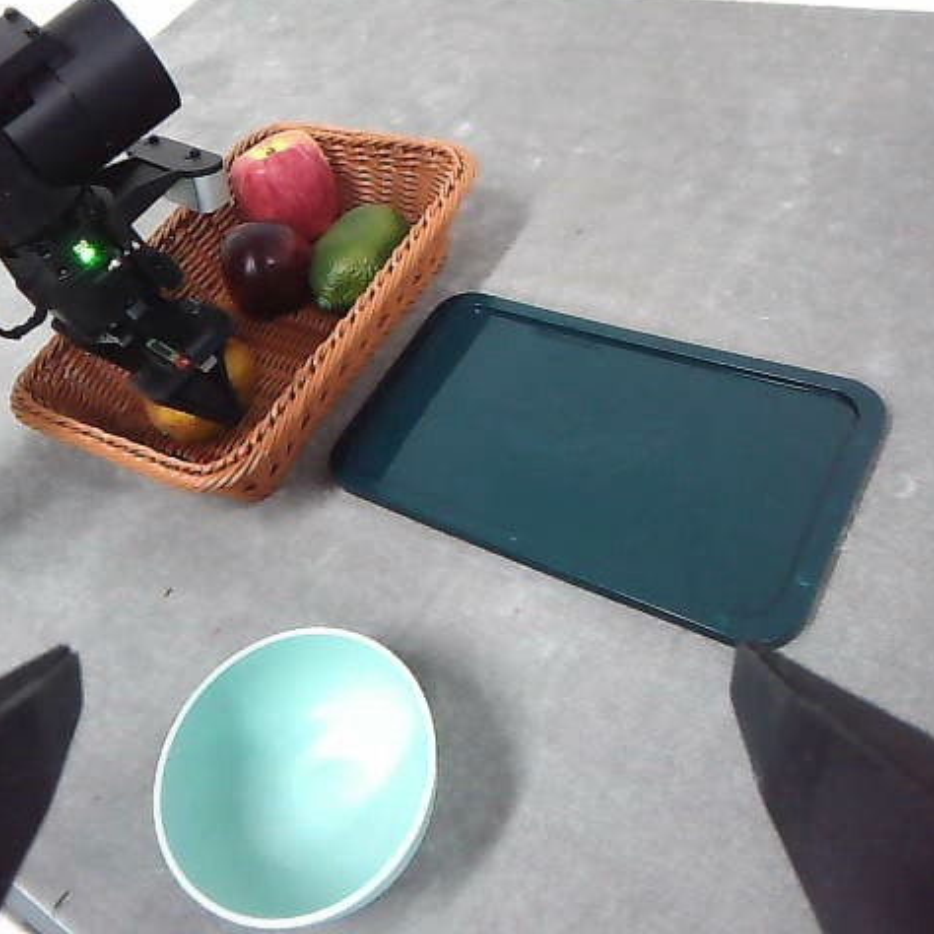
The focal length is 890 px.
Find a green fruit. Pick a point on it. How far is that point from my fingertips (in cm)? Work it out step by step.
Where the fingertips would meet: pixel (413, 672), depth ~ 12.3 cm
Green fruit: pixel (355, 251), depth ~ 54.3 cm
Ahead = object depth - fingertip depth = 54.3 - 12.3 = 42.0 cm
Right of the fingertips ~ -3.2 cm
Down from the fingertips ~ -15.6 cm
Straight-line distance = sqrt(ahead**2 + right**2 + down**2) = sqrt(42.0**2 + (-3.2)**2 + (-15.6)**2) = 44.9 cm
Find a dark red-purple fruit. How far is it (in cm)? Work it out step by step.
Pixel: (266, 265)
Edge pixels: (265, 221), (265, 318)
Apparent size = 318 - 221 = 97 px
Actual size ~ 6.1 cm
Distance from the camera = focal length * actual size / apparent size = 890 * 6.1 / 97 = 56.0 cm
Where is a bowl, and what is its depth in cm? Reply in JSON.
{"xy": [296, 775], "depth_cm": 41.0}
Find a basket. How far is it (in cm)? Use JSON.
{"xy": [353, 343], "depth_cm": 50.7}
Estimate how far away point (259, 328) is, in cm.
59.6
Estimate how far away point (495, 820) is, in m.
0.38
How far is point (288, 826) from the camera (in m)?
0.40
